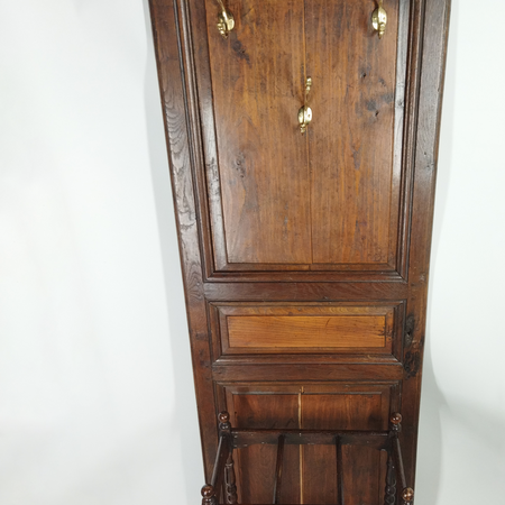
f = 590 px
Does the vertical plank at (350, 130) stretch wider than 0.12 m?
A) No
B) Yes
Answer: B
how far is the vertical plank at (350, 130) from the oak hall stand at (305, 263) in real life
A) 0.51 m
B) 0.34 m
C) 1.10 m
D) 0.75 m
Answer: B
